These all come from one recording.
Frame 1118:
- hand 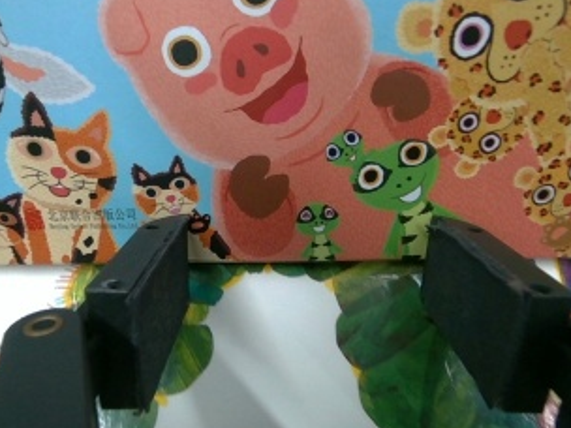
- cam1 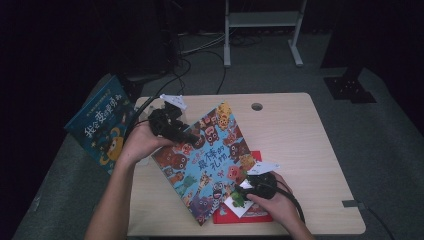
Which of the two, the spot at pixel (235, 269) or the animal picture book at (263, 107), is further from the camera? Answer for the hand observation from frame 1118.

the spot at pixel (235, 269)

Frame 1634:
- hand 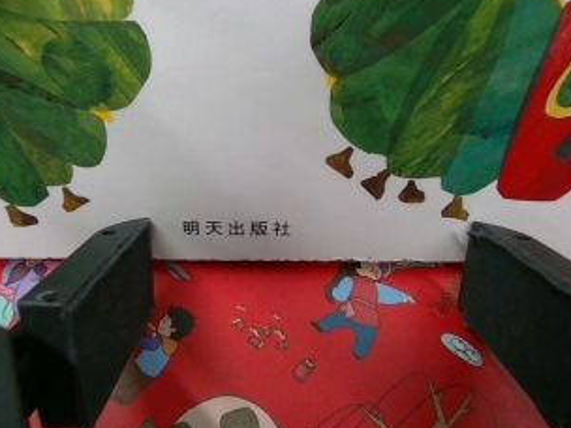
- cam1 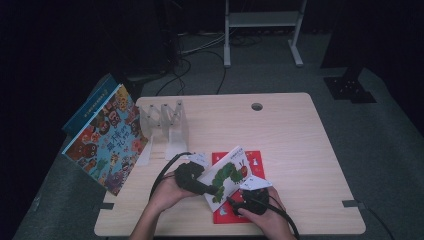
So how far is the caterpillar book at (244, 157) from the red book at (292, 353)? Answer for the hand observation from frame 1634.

48mm

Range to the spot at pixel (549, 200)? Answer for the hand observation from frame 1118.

91mm

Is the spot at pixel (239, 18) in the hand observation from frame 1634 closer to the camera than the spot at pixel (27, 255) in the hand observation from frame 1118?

yes

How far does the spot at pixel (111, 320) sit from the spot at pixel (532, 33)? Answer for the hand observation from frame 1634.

88mm

